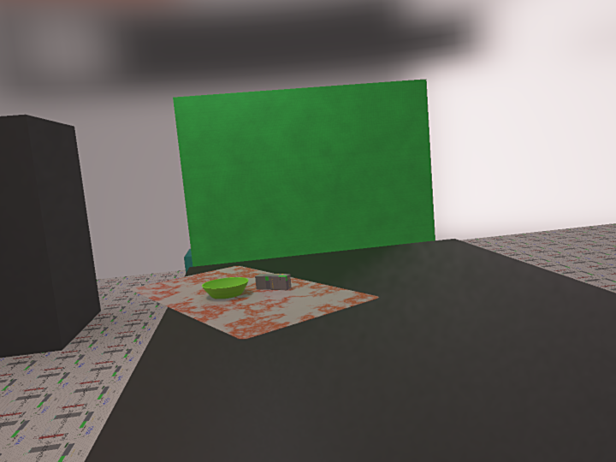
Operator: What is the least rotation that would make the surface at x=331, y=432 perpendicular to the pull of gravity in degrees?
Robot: 0
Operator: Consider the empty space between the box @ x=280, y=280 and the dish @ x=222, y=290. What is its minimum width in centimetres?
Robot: 1.5
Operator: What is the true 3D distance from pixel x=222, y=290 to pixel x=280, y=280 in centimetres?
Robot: 11.2
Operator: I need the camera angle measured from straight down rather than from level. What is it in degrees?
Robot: 82
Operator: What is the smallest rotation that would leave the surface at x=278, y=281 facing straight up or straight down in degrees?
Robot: 90
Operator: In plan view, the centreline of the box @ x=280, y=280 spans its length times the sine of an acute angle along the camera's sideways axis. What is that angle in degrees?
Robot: 64
